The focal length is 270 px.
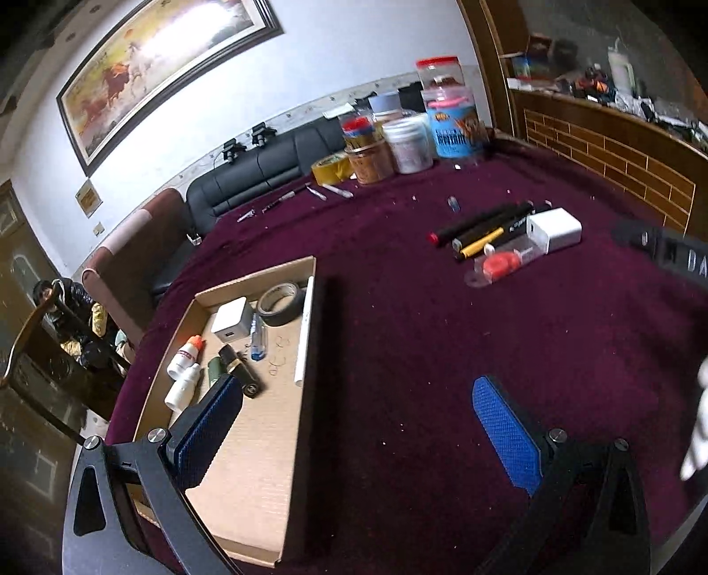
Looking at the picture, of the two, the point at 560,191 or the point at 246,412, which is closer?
the point at 246,412

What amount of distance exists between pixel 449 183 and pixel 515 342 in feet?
1.072

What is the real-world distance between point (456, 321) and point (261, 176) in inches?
58.21

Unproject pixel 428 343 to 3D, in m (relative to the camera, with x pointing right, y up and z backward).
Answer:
(0.062, -0.037, -0.221)

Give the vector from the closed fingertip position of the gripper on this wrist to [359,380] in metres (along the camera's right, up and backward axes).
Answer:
(0.003, -0.032, -0.087)

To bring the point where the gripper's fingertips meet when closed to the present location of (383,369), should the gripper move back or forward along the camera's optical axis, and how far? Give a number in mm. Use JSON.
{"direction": "forward", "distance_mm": 87}

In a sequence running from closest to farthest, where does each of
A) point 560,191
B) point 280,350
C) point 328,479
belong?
1. point 328,479
2. point 280,350
3. point 560,191

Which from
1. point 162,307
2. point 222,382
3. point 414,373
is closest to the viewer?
point 222,382

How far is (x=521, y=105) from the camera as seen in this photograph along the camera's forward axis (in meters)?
0.910

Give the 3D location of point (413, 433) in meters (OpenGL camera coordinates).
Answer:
(0.041, -0.095, -0.171)

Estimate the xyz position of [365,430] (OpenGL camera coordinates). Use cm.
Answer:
(0.8, -9.7, -18.4)

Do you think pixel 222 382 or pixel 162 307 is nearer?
pixel 222 382

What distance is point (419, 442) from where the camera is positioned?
0.165 meters

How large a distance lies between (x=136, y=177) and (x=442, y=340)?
7.446 feet

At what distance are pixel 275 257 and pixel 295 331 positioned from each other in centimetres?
18.0

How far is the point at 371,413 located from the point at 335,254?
0.231 m

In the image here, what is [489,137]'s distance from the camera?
0.506 m

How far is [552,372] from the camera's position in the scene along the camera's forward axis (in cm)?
16.1

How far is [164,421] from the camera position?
233 mm

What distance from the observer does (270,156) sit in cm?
132.6

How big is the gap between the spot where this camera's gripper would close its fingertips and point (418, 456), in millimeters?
88

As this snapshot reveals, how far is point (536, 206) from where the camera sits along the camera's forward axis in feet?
0.992

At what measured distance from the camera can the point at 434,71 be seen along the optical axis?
1.119 ft

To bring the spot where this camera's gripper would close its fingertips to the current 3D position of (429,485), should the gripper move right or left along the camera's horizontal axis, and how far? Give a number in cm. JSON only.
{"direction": "right", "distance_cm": 4.8}

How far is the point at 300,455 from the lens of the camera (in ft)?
0.513

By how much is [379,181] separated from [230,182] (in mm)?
1250

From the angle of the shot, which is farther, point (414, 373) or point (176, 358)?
point (176, 358)
